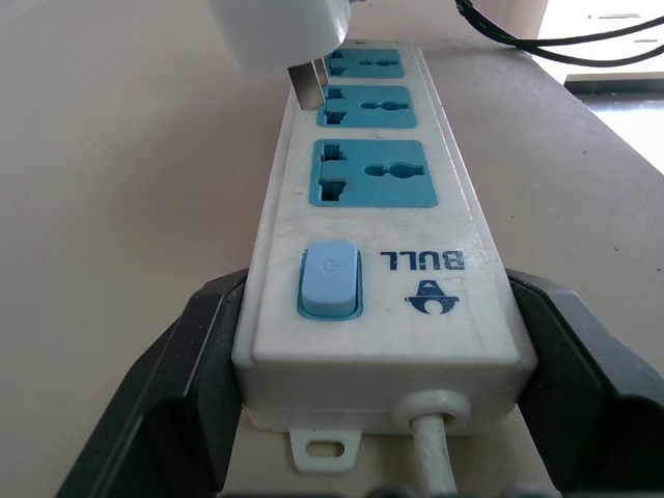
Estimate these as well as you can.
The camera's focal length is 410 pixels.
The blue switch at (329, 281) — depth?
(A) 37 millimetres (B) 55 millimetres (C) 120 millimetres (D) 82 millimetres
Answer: (D) 82 millimetres
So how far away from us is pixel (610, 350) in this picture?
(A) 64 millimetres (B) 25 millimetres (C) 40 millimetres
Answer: (A) 64 millimetres
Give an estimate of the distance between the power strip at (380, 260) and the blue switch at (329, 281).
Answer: 15 millimetres
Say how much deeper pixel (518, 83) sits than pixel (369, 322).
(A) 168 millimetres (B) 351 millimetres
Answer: (A) 168 millimetres
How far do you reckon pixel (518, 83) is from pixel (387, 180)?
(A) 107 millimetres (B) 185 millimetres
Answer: (B) 185 millimetres
